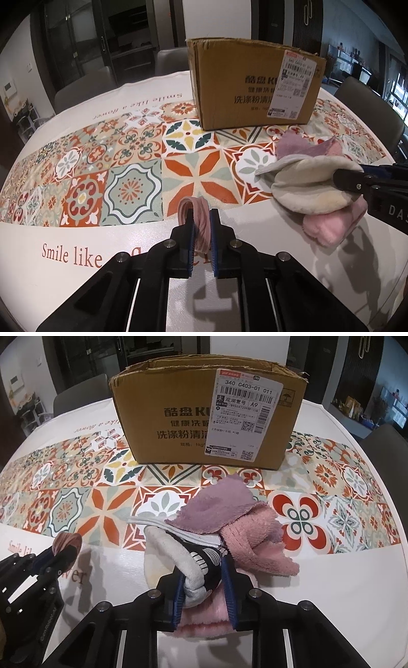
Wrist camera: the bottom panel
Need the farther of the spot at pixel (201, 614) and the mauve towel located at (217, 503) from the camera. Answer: The mauve towel located at (217, 503), by depth.
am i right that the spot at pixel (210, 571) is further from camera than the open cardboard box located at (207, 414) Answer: No.
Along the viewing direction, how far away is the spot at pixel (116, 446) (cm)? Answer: Depth: 30.7 cm.
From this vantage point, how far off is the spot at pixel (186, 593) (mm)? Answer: Roughly 91 mm.
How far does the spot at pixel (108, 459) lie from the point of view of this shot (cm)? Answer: Close to 28.4 cm.
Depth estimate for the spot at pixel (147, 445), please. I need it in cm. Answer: Estimated at 23.3 cm.
